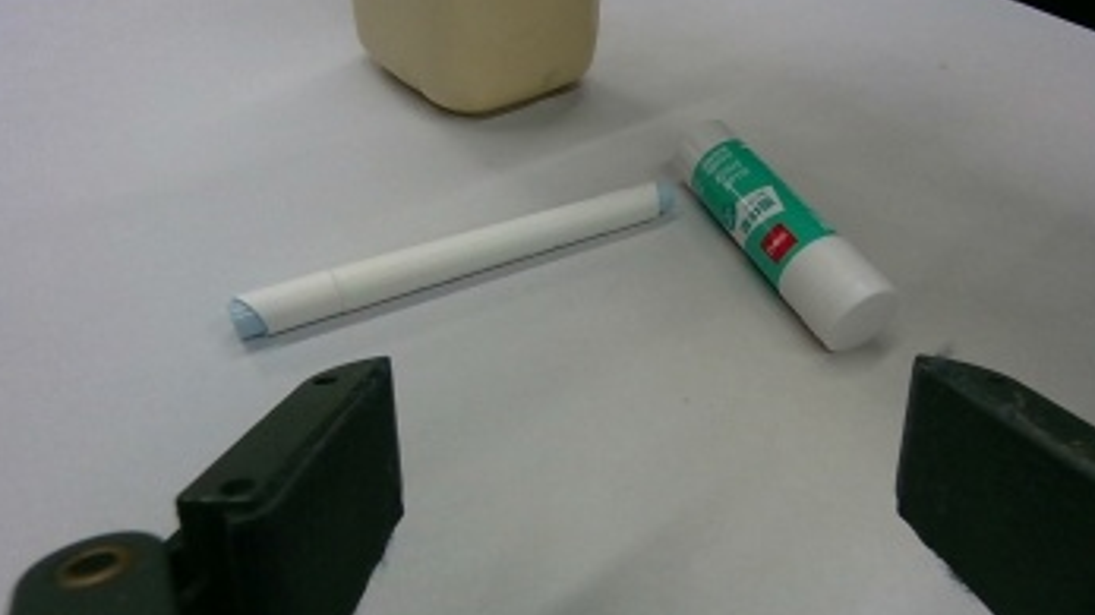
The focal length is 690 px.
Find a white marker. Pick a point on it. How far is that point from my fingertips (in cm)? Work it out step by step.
Where the fingertips would meet: pixel (654, 393), depth ≈ 11.4 cm
White marker: pixel (329, 291), depth ≈ 19.0 cm
Ahead = object depth - fingertip depth = 19.0 - 11.4 = 7.6 cm
Right of the fingertips ≈ -8.3 cm
Down from the fingertips ≈ -2.3 cm
Distance = √(ahead² + right² + down²) = √(7.6² + (-8.3)² + (-2.3)²) = 11.5 cm
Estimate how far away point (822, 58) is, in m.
0.36
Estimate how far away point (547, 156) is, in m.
0.27
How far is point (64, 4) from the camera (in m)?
0.30
